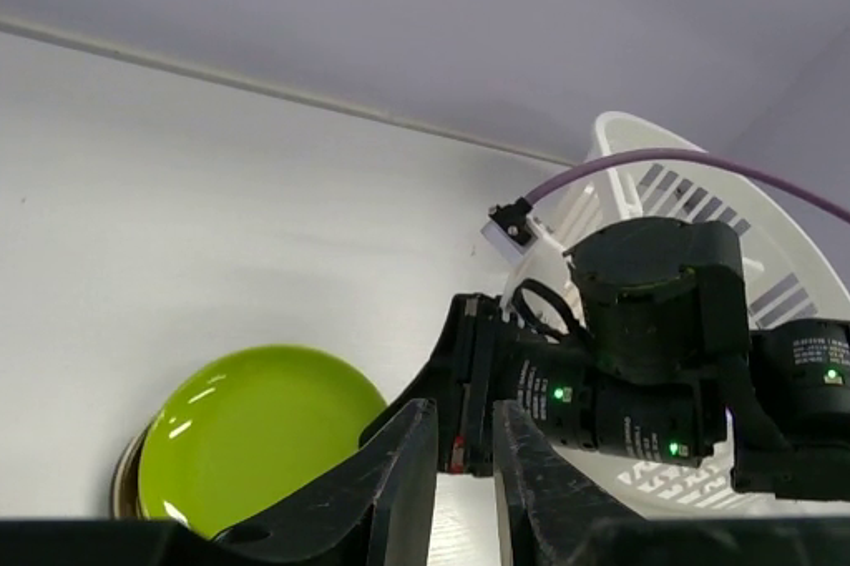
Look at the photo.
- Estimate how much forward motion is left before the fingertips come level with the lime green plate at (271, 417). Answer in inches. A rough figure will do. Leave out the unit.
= 6
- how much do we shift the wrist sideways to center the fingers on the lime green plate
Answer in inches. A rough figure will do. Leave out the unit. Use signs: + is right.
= -5
